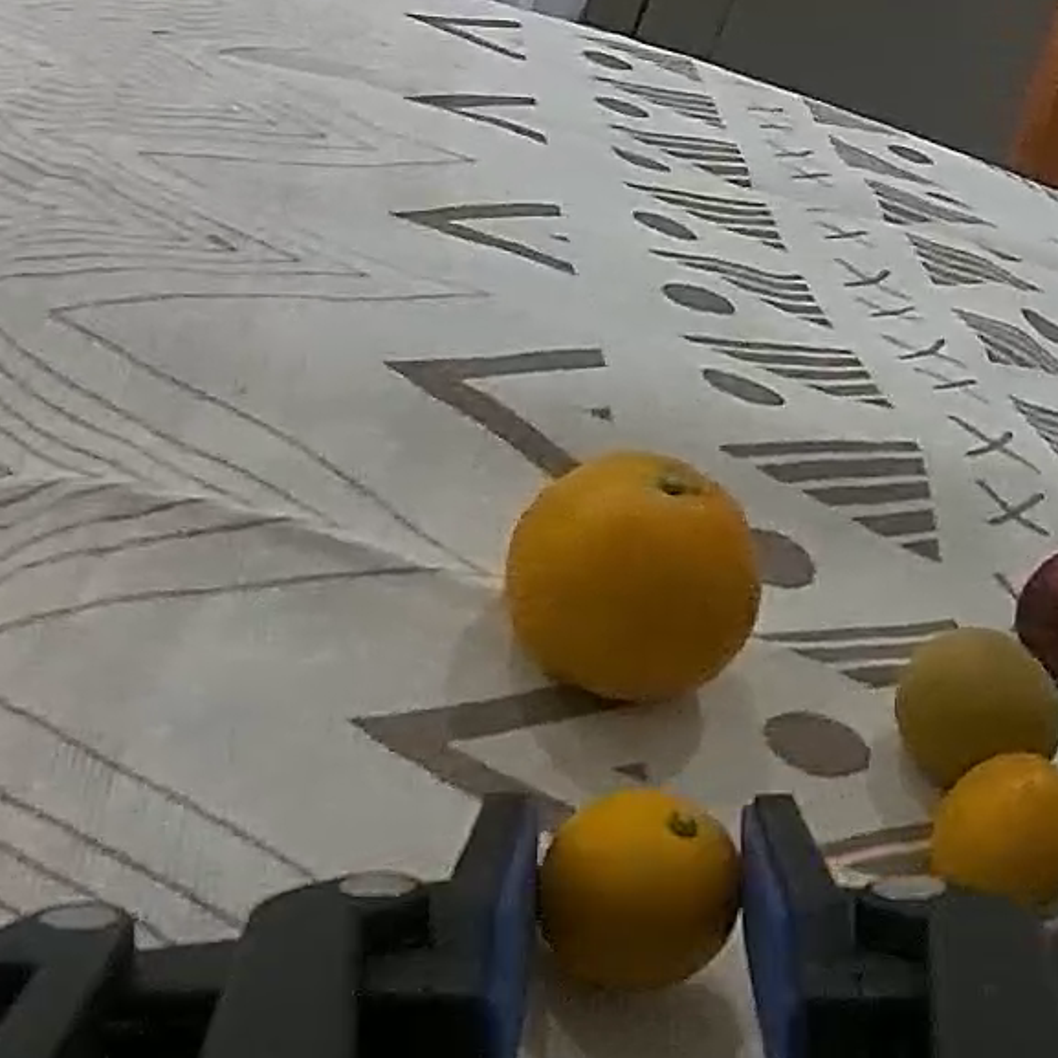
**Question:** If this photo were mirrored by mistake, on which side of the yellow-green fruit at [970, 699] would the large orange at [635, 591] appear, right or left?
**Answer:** right

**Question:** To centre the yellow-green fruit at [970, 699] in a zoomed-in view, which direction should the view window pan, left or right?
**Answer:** right

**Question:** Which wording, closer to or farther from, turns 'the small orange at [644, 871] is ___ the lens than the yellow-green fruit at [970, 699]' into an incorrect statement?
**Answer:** farther from

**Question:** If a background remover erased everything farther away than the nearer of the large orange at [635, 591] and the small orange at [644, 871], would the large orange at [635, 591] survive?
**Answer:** no

